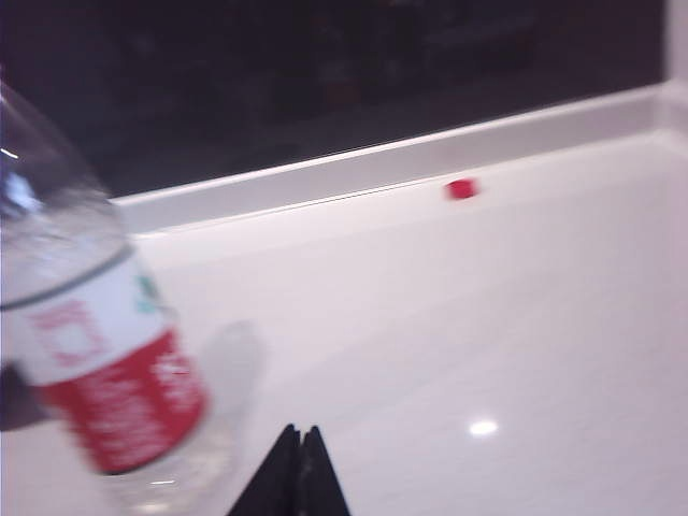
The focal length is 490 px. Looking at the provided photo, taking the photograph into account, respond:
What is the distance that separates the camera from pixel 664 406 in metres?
0.228

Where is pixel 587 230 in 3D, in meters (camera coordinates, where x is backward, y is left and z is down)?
(-0.404, -0.195, -0.021)

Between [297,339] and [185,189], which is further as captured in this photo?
[185,189]

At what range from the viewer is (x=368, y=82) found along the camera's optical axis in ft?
1.974

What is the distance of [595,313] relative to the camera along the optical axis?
30.4cm

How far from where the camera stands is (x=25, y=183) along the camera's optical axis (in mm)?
186

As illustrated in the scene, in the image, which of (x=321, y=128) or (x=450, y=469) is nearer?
(x=450, y=469)

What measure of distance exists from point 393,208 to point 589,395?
0.349m

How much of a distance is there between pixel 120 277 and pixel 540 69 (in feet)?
1.784

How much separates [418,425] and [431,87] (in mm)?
456

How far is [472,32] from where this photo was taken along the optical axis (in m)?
0.569

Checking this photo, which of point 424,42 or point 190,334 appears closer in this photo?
point 190,334

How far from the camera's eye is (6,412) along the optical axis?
364 millimetres

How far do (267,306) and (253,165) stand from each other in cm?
30.3

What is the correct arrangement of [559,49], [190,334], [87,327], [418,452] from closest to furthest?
1. [87,327]
2. [418,452]
3. [190,334]
4. [559,49]

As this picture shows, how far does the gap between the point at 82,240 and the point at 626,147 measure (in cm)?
57.0

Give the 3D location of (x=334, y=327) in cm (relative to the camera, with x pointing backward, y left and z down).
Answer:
(-35.9, 1.1, 5.2)

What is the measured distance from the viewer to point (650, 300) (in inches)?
11.90

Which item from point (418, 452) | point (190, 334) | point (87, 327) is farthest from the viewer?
point (190, 334)

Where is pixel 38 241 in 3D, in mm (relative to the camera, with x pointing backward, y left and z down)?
(-185, 118, -6)

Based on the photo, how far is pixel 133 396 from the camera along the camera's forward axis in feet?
0.697

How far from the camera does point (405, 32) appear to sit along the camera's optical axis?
0.575 m

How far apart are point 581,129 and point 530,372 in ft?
1.349
